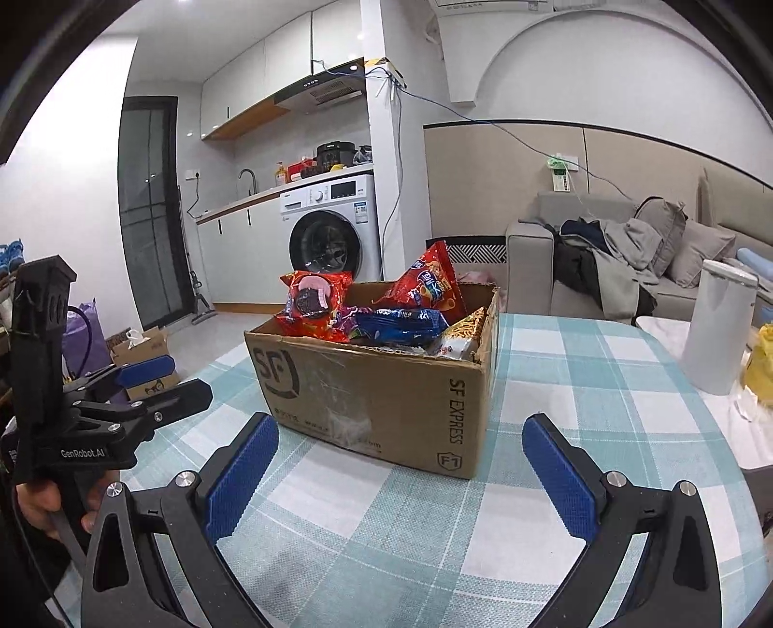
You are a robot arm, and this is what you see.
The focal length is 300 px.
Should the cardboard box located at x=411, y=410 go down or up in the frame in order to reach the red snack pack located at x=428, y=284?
Up.
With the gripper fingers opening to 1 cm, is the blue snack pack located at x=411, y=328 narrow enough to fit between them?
No.
